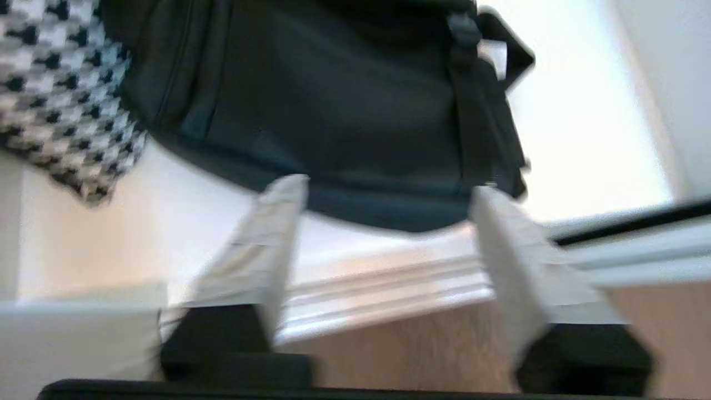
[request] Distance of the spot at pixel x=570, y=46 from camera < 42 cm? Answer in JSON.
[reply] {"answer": false}
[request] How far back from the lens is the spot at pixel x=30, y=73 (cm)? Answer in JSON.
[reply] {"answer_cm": 19.8}
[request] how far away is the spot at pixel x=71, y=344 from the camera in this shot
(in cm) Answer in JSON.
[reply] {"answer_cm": 37.5}
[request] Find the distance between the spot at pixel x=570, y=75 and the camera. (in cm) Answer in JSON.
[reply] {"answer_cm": 51.4}
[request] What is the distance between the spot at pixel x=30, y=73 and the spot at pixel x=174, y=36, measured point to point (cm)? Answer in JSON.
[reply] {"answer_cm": 8.1}
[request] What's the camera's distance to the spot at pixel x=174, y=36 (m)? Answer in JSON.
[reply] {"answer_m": 0.239}
